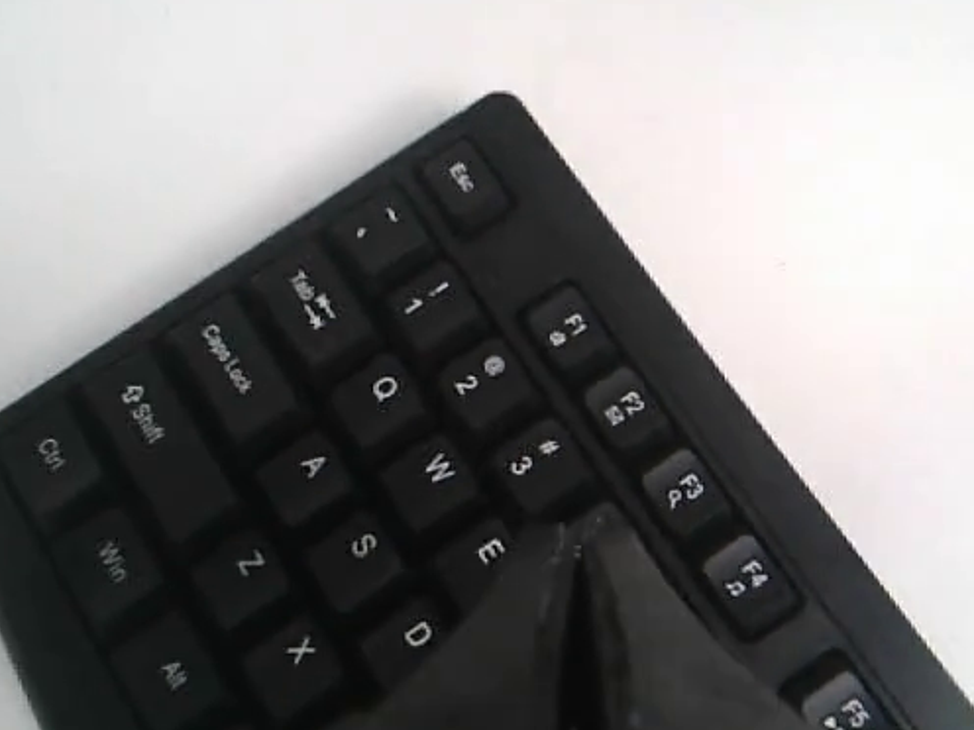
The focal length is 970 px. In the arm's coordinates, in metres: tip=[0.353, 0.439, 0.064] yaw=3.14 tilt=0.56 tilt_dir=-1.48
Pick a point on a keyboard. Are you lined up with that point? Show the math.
Keyboard: at (226, 528)
Spot straight below the gripper: (583, 617)
Offset right in the picture ≈ -0.067 m
Offset up in the picture ≈ 0.016 m
Picture right, in the arm's axes = (cos(yaw), sin(yaw)) = (cos(3.14), sin(3.14)) = (-1.000, 0.002)
Picture up, in the arm's axes = (-sin(yaw), cos(yaw)) = (-0.002, -1.000)
Move = offset right × picture right + offset up × picture up = -0.067 × (-1.000, 0.002) + 0.016 × (-0.002, -1.000) = (0.067, -0.016) m
Target = tip + move = (0.353, 0.439) + (0.067, -0.016) = (0.420, 0.423) m
Distance to move = √(0.067² + (-0.016)²) = 0.069 m
Lined up (within 0.02 m)? 0.069 ≥ 0.02, so no
